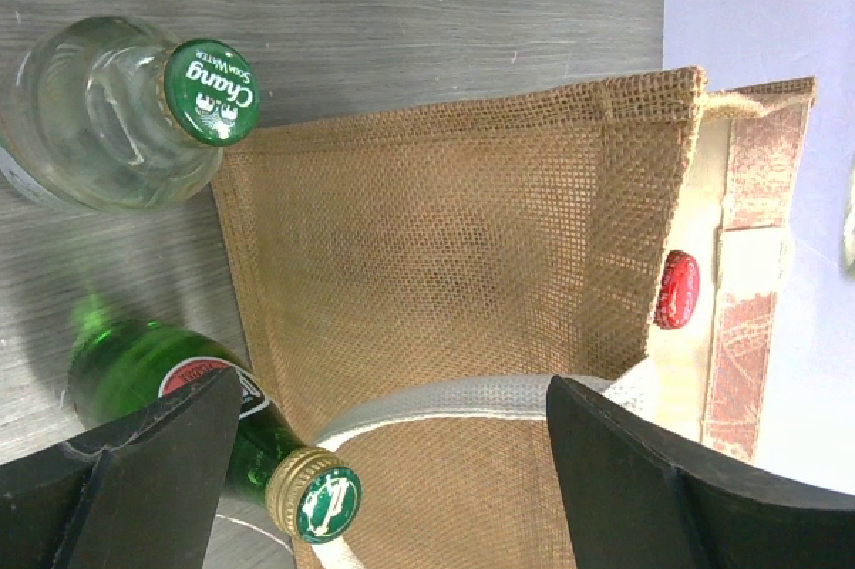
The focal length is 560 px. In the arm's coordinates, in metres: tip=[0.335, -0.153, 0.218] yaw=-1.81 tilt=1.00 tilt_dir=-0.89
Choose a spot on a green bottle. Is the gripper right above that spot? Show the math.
Green bottle: pixel (130, 363)
Spot straight below the gripper: (126, 303)
Error right in the image ~ -0.024 m
Error up in the image ~ -0.017 m
Image right, in the arm's axes = (cos(yaw), sin(yaw)) = (cos(-1.81), sin(-1.81)) = (-0.237, -0.972)
Image up, in the arm's axes = (-sin(yaw), cos(yaw)) = (0.972, -0.237)
Move = error right * image right + error up * image up = -0.024 * (-0.237, -0.972) + (-0.017) * (0.972, -0.237) = (-0.011, 0.027) m
New position = tip + move = (0.335, -0.153) + (-0.011, 0.027) = (0.324, -0.126) m
Length of the move = sqrt((-0.011)**2 + 0.027**2) = 0.029 m
Lined up (within 0.02 m)? 0.029 >= 0.02, so no
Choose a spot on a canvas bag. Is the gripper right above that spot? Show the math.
Canvas bag: pixel (443, 242)
Spot straight below the gripper: (126, 303)
Error right in the image ~ 0.069 m
Error up in the image ~ 0.035 m
Image right, in the arm's axes = (cos(yaw), sin(yaw)) = (cos(-1.81), sin(-1.81)) = (-0.237, -0.972)
Image up, in the arm's axes = (-sin(yaw), cos(yaw)) = (0.972, -0.237)
Move = error right * image right + error up * image up = 0.069 * (-0.237, -0.972) + 0.035 * (0.972, -0.237) = (0.018, -0.075) m
New position = tip + move = (0.335, -0.153) + (0.018, -0.075) = (0.353, -0.228) m
Length of the move = sqrt(0.018**2 + (-0.075)**2) = 0.077 m
Lined up (within 0.02 m)? 0.077 >= 0.02, so no
